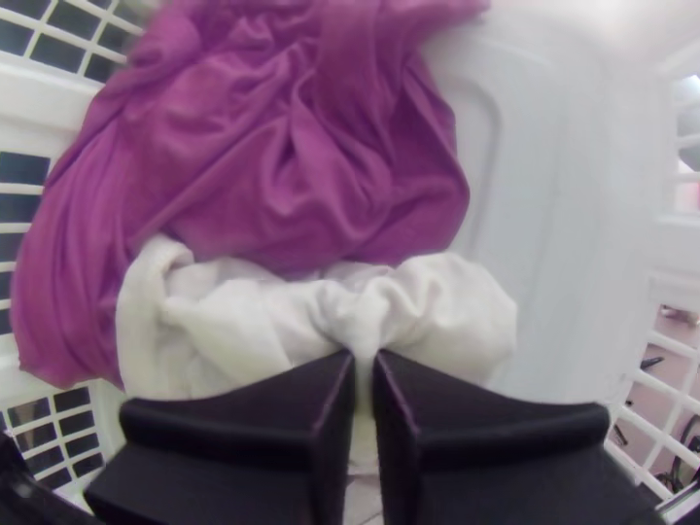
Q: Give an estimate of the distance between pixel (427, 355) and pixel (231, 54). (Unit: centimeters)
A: 13.8 cm
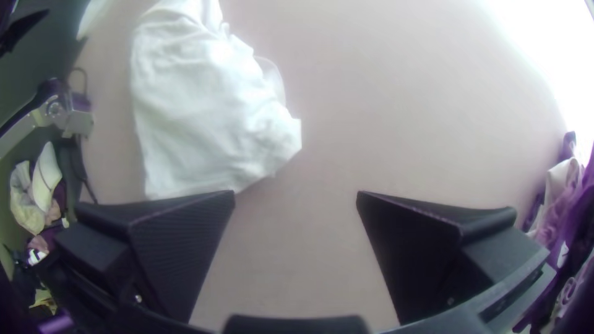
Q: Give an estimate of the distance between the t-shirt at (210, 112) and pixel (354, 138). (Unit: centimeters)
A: 13.1 cm
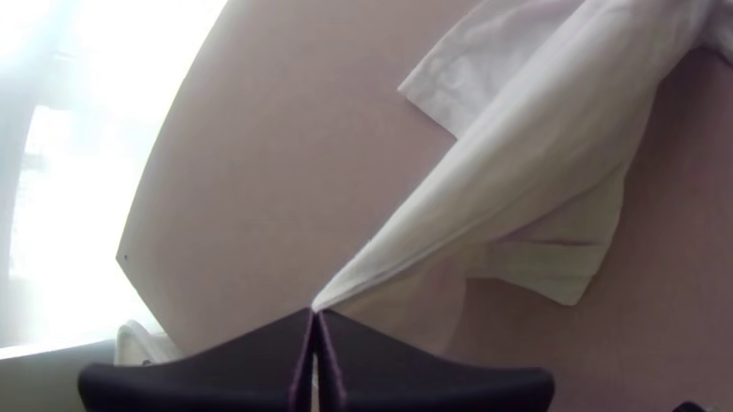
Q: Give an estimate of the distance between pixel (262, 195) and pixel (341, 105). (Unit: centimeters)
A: 10.8 cm
